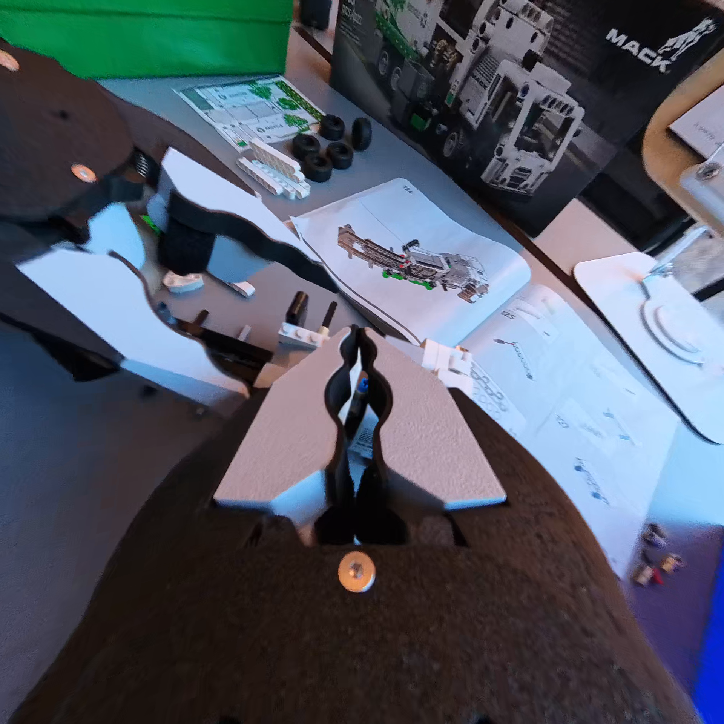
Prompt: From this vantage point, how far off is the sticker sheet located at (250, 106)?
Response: 14.0in or so.

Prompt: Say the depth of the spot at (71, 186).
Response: It's about 4.2in away.

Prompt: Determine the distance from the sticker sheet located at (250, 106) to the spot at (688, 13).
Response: Roughly 15.5in.

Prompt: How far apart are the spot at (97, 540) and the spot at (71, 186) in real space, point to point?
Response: That's roughly 6.5in.

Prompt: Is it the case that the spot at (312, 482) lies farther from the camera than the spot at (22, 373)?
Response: no

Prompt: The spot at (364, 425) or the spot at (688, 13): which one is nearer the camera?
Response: the spot at (364, 425)

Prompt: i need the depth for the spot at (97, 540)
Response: Its depth is about 6.1in.

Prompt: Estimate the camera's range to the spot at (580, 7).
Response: Its depth is about 9.7in.

